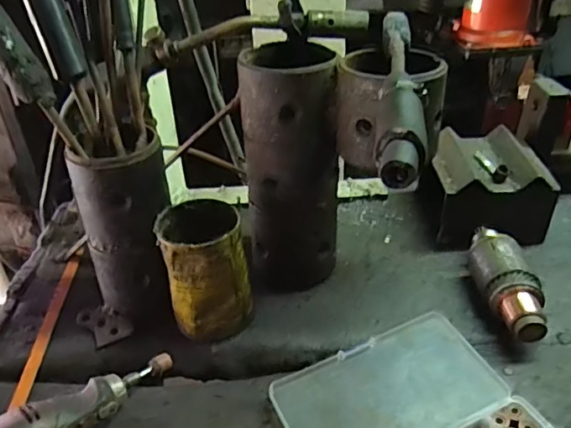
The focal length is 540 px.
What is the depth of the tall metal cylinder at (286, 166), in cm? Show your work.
Endpoints: (288, 41), (286, 290)
Actual span ≈ 24.2 cm
Apparent span = √((288 − 286)² + (290 − 41)²) = 249 px
Distance from the camera = focal length × actual span ÷ apparent span = 540 × 24.2 ÷ 249 = 52.5 cm
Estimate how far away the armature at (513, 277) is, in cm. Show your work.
Endpoints: (477, 229), (541, 339)
Actual span ≈ 12.2 cm
Apparent span = √((541 − 477)² + (339 − 229)²) = 127 px
Distance from the camera = focal length × actual span ÷ apparent span = 540 × 12.2 ÷ 127 = 51.9 cm
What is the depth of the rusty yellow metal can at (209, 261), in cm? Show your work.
Endpoints: (193, 199), (216, 341)
Actual span ≈ 13.3 cm
Apparent span = √((216 − 193)² + (341 − 199)²) = 144 px
Distance from the camera = focal length × actual span ÷ apparent span = 540 × 13.3 ÷ 144 = 49.9 cm
